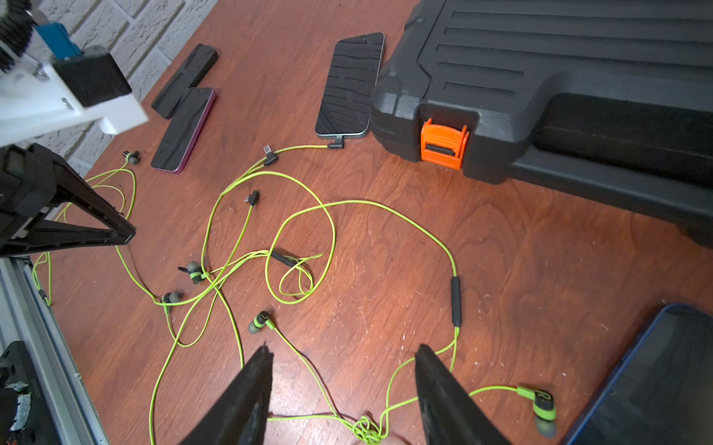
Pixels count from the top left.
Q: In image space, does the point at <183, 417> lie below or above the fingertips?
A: below
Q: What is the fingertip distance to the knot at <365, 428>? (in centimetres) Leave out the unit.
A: 14.4
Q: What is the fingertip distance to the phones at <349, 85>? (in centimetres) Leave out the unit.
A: 29.9
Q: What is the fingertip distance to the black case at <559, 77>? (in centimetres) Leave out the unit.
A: 20.4
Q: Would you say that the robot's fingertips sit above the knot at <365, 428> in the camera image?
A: yes
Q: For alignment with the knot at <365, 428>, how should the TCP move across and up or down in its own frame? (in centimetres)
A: right by 1.6; down by 13.6
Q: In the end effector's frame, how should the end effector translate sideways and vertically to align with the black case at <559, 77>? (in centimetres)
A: right by 13.7; up by 9.2
